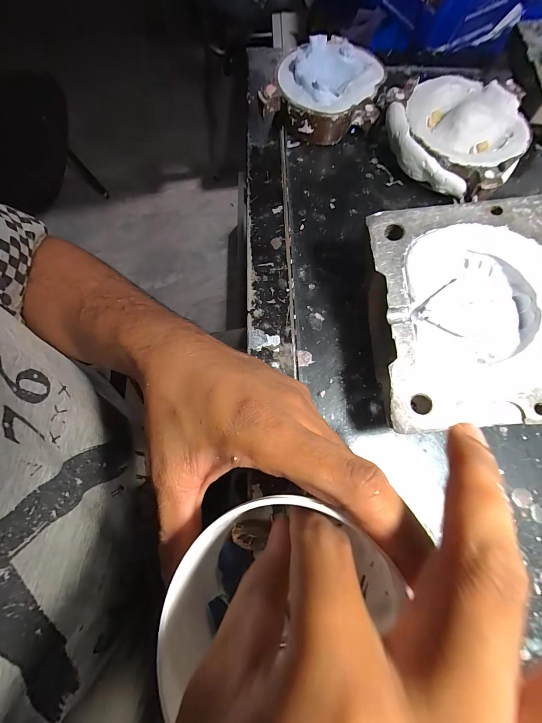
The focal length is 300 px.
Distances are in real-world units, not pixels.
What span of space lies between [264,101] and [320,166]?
0.227ft

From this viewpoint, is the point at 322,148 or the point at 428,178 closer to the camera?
the point at 428,178

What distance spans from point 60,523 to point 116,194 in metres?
1.429

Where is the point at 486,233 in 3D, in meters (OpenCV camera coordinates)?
(0.121, -0.072, 0.171)

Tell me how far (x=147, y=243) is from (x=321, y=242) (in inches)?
49.38

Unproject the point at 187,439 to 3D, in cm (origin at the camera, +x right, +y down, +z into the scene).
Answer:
(-3.7, 3.5, 13.5)

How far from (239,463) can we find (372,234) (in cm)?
14.6

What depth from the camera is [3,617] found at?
0.174 m

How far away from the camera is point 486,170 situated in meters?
0.223

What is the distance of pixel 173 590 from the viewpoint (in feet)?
0.371

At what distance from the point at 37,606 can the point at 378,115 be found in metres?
0.439

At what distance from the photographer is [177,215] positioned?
1260 mm

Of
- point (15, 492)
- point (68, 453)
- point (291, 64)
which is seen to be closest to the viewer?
point (15, 492)

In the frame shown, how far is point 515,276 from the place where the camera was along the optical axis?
0.168 metres

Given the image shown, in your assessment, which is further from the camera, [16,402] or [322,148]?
[322,148]

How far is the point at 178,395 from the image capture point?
14.3 cm

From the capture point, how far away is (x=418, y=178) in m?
0.244

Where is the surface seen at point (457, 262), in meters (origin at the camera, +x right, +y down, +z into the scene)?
(0.106, -0.056, 0.172)

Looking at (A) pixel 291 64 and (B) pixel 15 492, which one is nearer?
(B) pixel 15 492

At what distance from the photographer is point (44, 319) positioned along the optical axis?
250 millimetres

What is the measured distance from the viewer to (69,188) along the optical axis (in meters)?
1.201

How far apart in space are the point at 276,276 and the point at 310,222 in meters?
0.057

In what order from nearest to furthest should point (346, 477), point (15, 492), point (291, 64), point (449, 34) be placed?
point (346, 477), point (15, 492), point (291, 64), point (449, 34)
